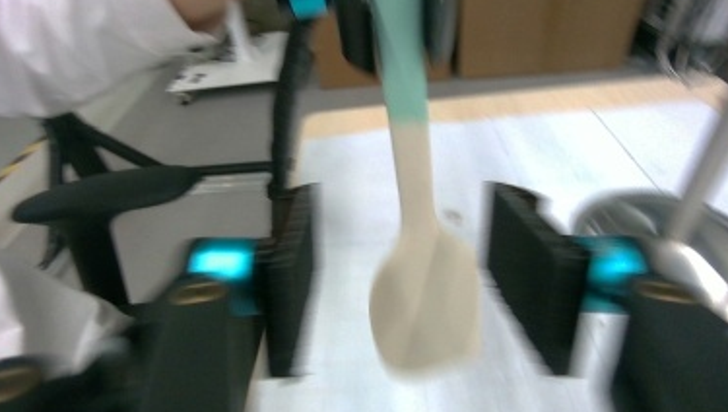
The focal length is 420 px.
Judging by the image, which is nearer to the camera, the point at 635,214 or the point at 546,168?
the point at 635,214

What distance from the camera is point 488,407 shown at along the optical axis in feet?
0.924

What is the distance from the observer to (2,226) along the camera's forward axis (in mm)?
1489

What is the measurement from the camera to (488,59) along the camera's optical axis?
192.8cm

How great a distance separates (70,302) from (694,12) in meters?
1.652

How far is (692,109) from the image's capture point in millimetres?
514

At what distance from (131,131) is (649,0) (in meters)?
2.473

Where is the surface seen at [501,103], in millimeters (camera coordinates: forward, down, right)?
(575, -139, 188)

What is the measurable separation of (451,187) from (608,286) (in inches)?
15.13

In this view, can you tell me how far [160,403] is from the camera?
1.90 inches

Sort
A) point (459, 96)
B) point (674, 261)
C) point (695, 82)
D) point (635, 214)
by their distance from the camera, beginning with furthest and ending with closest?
point (459, 96)
point (695, 82)
point (635, 214)
point (674, 261)

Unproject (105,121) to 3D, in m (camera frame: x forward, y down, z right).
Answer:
(2.022, -0.412, -1.255)

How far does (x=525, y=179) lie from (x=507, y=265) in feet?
1.259

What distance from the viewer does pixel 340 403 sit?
0.294 meters

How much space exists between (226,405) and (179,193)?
1.613 ft

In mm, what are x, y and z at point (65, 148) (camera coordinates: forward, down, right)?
(1299, -180, -936)

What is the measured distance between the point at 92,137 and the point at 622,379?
64.76 inches

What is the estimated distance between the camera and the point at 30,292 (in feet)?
1.243

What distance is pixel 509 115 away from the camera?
54.9 centimetres

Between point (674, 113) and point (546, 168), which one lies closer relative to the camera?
point (546, 168)

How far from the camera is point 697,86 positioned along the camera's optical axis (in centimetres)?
56.8

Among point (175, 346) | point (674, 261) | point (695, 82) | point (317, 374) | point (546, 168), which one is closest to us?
point (175, 346)
